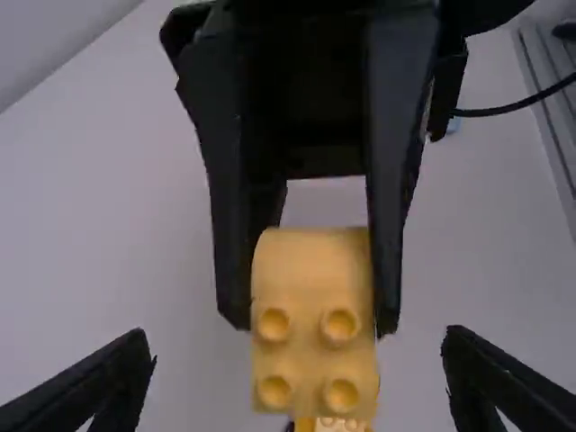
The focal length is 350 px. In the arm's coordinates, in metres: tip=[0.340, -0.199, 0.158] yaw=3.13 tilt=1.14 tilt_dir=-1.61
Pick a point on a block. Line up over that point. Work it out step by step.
Block: pixel (315, 315)
Where the gripper would land: (297, 346)
Error right in the image ≈ 0.003 m
Error up in the image ≈ 0.001 m
Image right, in the arm's axes = (cos(yaw), sin(yaw)) = (cos(3.13), sin(3.13)) = (-1.000, 0.012)
Image up, in the arm's axes = (-sin(yaw), cos(yaw)) = (-0.012, -1.000)
Move = error right × image right + error up × image up = 0.003 × (-1.000, 0.012) + 0.001 × (-0.012, -1.000) = (-0.003, -0.001) m
New position = tip + move = (0.340, -0.199) + (-0.003, -0.001) = (0.337, -0.200) m
Distance to move = √((-0.003)² + (-0.001)²) = 0.003 m
Lined up to begin with (within 0.02 m)? 0.003 < 0.02, so yes
